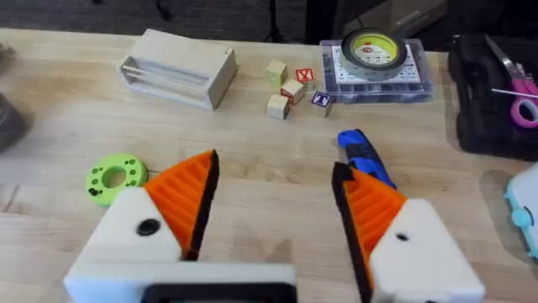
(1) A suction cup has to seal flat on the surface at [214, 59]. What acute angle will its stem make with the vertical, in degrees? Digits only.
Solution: 0
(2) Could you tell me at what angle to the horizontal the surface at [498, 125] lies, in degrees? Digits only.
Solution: 7
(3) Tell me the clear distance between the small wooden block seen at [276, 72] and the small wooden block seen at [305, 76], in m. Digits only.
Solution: 0.019
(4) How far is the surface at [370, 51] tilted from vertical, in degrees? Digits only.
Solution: 84
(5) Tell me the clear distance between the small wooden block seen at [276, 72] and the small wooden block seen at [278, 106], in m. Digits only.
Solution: 0.047
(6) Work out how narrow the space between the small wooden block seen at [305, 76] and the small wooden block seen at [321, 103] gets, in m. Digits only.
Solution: 0.029
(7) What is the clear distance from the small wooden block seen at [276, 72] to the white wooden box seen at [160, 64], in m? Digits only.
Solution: 0.056
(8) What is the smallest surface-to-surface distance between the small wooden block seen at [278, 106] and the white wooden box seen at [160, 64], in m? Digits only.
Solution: 0.086
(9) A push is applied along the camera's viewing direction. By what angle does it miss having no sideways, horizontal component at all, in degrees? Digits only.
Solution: 30
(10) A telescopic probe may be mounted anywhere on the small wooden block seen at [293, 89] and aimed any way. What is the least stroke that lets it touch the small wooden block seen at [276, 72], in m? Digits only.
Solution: 0.022
